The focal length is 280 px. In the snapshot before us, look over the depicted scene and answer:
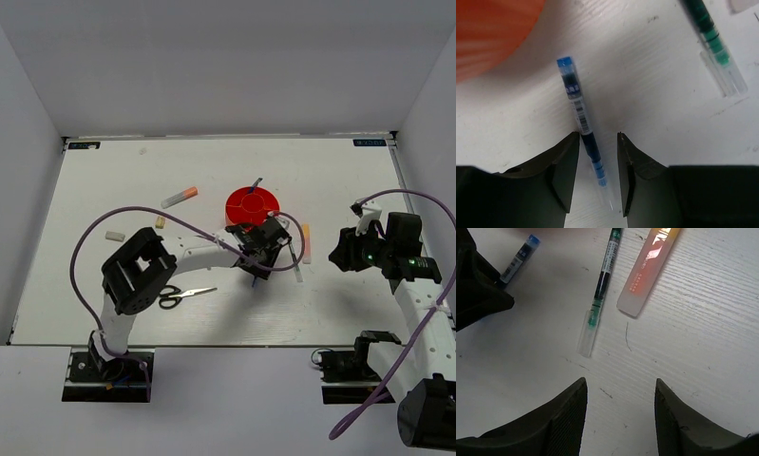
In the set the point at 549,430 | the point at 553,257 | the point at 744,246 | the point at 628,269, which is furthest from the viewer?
the point at 553,257

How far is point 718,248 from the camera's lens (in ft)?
0.794

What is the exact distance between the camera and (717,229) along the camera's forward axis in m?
0.243

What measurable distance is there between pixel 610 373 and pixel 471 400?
0.169 m

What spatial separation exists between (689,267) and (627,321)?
0.077 meters

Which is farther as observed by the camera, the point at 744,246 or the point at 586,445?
the point at 586,445

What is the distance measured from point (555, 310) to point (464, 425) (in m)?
0.173

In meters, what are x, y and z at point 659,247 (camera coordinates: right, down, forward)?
(0.047, -0.084, 0.246)

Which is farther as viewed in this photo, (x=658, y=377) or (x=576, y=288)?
(x=576, y=288)

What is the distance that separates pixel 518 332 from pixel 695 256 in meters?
0.198

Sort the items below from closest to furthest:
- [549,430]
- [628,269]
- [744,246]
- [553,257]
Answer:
[549,430] → [744,246] → [628,269] → [553,257]

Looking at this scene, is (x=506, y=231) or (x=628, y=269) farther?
(x=506, y=231)

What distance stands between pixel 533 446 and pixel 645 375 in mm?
200

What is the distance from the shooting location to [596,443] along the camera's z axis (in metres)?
0.275

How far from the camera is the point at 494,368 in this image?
0.313m

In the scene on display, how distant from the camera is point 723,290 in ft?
0.787

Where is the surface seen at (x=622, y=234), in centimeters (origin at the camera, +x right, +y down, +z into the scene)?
(1.5, -10.4, 27.0)

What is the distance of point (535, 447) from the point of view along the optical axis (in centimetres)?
7.0

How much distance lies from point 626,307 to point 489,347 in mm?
163

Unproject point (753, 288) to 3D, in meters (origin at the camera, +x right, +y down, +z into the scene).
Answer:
(0.129, -0.047, 0.232)

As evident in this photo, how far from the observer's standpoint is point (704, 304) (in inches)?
9.63

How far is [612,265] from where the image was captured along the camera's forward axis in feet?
0.884

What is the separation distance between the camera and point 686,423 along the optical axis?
0.084 m
